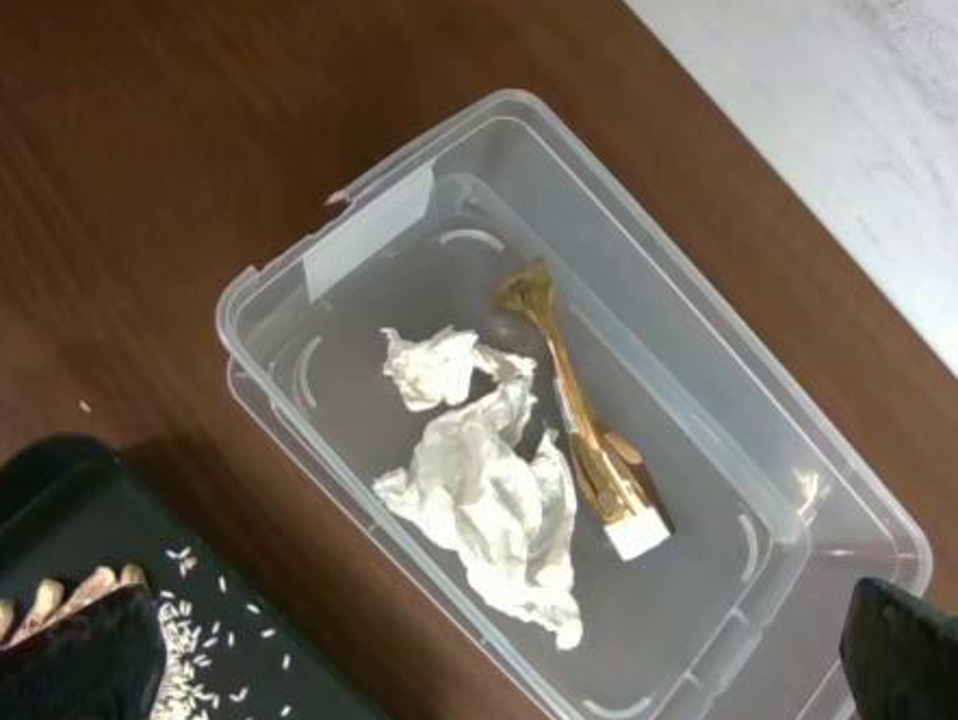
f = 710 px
need to line the fingers up with the black tray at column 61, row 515, which way, left or right? Format: JSON
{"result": "left"}

How far does the hand have to reach forward to get level with the black tray (mm)? Format: JSON
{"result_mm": 199}

